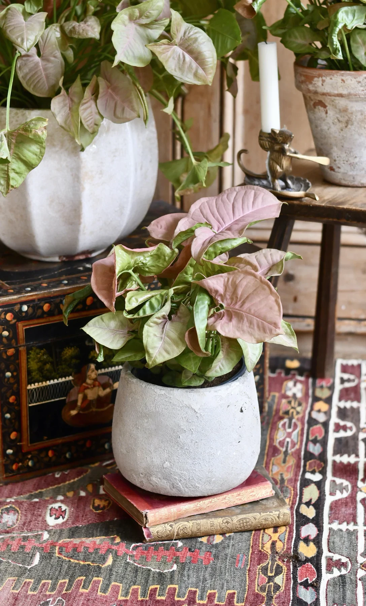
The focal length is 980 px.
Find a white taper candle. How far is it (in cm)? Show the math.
Location: (269, 85)
Endpoints: (266, 43), (270, 131)
Apparent size = √((270 - 266)² + (131 - 43)²) = 88 px
Actual size ≈ 11.0 cm
Depth = focal length · actual size / apparent size = 980 · 11.0 / 88 = 122.5 cm
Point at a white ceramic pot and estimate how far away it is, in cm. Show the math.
Location: (186, 436)
Endpoints: (112, 433), (260, 437)
Apparent size = √((260 - 112)² + (437 - 433)²) = 148 px
Actual size ≈ 16.9 cm
Depth = focal length · actual size / apparent size = 980 · 16.9 / 148 = 111.9 cm
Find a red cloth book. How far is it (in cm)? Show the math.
Location: (180, 506)
Endpoints: (114, 501), (273, 494)
Apparent size = √((273 - 114)² + (501 - 494)²) = 159 px
Actual size ≈ 18.8 cm
Depth = focal length · actual size / apparent size = 980 · 18.8 / 159 = 115.9 cm
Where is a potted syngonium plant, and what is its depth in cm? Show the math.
Location: (190, 343)
Endpoints: (172, 493), (206, 197)
Apparent size = √((206 - 172)² + (493 - 197)²) = 298 px
Actual size ≈ 33.7 cm
Depth = focal length · actual size / apparent size = 980 · 33.7 / 298 = 110.8 cm
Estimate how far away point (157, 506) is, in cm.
114.0
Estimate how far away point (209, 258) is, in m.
1.098
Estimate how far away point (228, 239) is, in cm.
108.0
